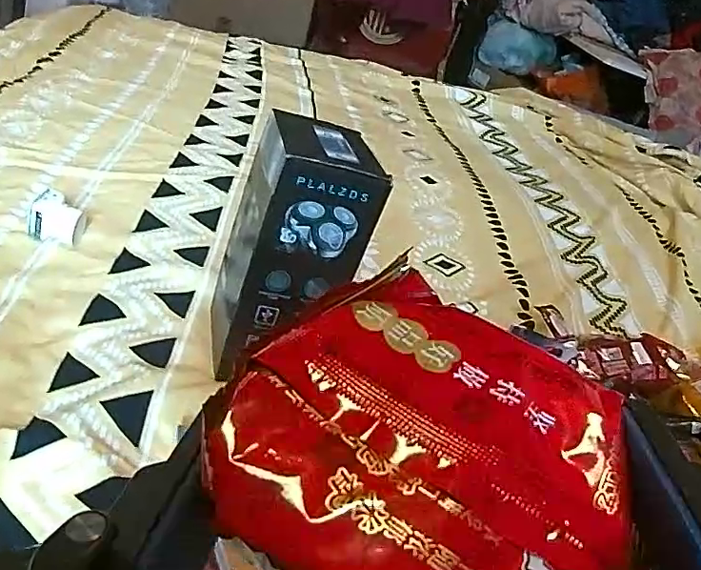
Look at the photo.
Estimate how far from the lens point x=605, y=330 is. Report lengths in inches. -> 25.0
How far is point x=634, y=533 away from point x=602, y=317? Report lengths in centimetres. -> 62.2
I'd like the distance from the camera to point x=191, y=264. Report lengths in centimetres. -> 53.9
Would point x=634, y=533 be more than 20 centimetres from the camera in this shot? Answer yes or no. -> no
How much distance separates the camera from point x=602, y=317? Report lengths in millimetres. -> 655
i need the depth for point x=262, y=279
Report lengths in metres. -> 0.395
